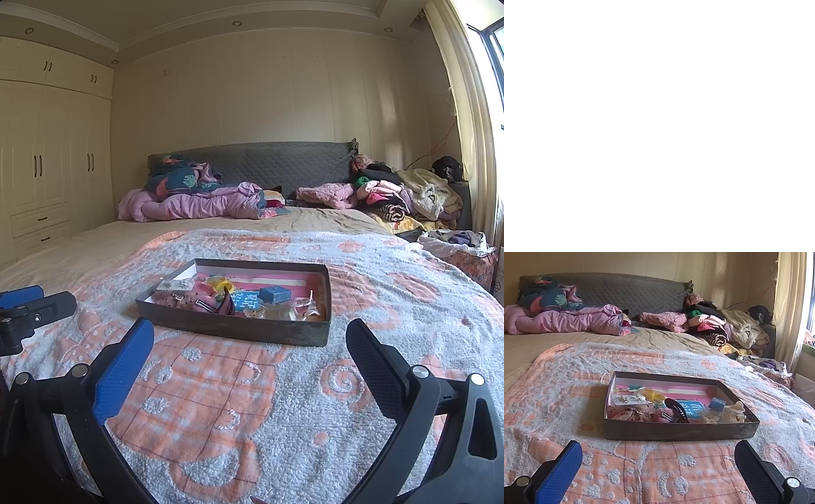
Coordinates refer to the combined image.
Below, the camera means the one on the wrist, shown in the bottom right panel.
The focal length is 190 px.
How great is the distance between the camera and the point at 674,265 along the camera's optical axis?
84.12 inches

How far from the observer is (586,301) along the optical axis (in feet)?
6.207

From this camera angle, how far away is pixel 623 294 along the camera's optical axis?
6.487 ft

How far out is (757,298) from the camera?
6.945 feet

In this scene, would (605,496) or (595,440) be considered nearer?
(605,496)

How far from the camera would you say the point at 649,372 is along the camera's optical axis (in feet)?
2.047

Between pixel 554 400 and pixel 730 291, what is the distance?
2744mm

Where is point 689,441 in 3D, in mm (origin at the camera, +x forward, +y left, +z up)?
(312, -54, -110)

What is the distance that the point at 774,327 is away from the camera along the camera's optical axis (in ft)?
5.815

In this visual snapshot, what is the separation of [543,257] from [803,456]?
9.371 ft

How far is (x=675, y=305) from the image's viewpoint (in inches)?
83.11

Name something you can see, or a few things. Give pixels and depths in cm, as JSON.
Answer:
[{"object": "dark tray", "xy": [679, 431], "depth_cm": 30.2}, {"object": "black clip", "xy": [678, 408], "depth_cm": 36.1}]

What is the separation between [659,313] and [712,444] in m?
1.982

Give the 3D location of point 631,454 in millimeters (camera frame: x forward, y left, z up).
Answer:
(262, 41, -114)

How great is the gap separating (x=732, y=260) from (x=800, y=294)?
128.3 centimetres

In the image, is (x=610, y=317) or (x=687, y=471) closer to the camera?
(x=687, y=471)

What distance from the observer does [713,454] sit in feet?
0.921

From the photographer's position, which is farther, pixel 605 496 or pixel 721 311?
pixel 721 311
